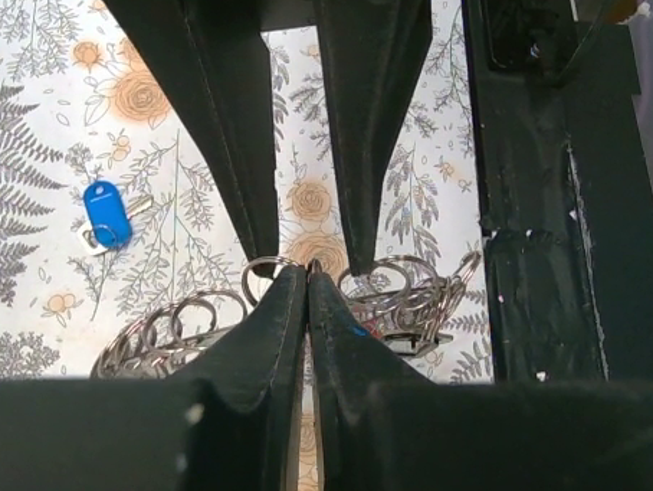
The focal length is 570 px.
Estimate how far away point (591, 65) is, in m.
0.43
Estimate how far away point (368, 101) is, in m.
0.13
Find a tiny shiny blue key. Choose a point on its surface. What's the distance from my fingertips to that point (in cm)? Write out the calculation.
Where the fingertips would meet: pixel (307, 282), depth ≈ 14.9 cm
Tiny shiny blue key: pixel (111, 223), depth ≈ 35.8 cm
Forward = object depth - fingertip depth = 35.8 - 14.9 = 20.9 cm
Right of the fingertips ≈ -12.6 cm
Down from the fingertips ≈ -1.2 cm
Straight-line distance = √(forward² + right² + down²) = √(20.9² + (-12.6)² + (-1.2)²) = 24.4 cm
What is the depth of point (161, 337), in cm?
34.0
